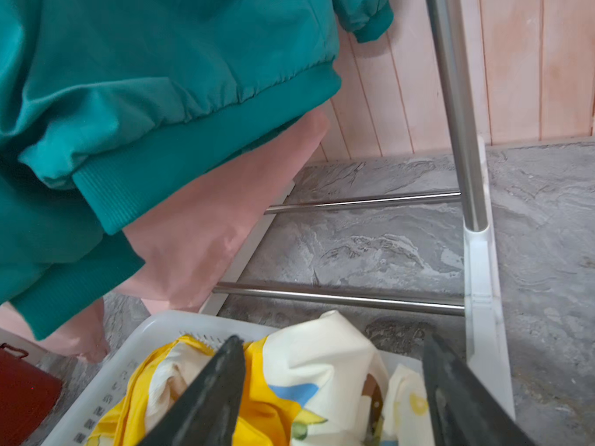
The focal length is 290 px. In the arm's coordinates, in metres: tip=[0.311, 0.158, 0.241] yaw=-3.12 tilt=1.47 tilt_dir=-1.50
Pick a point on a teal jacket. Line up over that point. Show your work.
Teal jacket: at (133, 49)
Going straight down, the gripper lands at: (401, 444)
Error right in the image ≈ -0.122 m
Error up in the image ≈ 0.182 m
Image right, in the arm's axes = (cos(yaw), sin(yaw)) = (cos(-3.12), sin(-3.12)) = (-1.000, -0.022)
Image up, in the arm's axes = (-sin(yaw), cos(yaw)) = (0.022, -1.000)
Move = error right × image right + error up × image up = -0.122 × (-1.000, -0.022) + 0.182 × (0.022, -1.000) = (0.126, -0.179) m
New position = tip + move = (0.311, 0.158) + (0.126, -0.179) = (0.437, -0.021) m
Distance to move = √(0.126² + (-0.179)²) = 0.219 m
Lined up to begin with (within 0.02 m)? 0.219 ≥ 0.02, so no
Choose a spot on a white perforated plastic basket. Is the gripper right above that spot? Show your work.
White perforated plastic basket: at (171, 324)
Going straight down, the gripper lands at: (401, 444)
Error right in the image ≈ -0.225 m
Error up in the image ≈ 0.124 m
Image right, in the arm's axes = (cos(yaw), sin(yaw)) = (cos(-3.12), sin(-3.12)) = (-1.000, -0.022)
Image up, in the arm's axes = (-sin(yaw), cos(yaw)) = (0.022, -1.000)
Move = error right × image right + error up × image up = -0.225 × (-1.000, -0.022) + 0.124 × (0.022, -1.000) = (0.228, -0.119) m
New position = tip + move = (0.311, 0.158) + (0.228, -0.119) = (0.539, 0.039) m
Distance to move = √(0.228² + (-0.119)²) = 0.257 m
Lined up (within 0.02 m)? 0.257 ≥ 0.02, so no
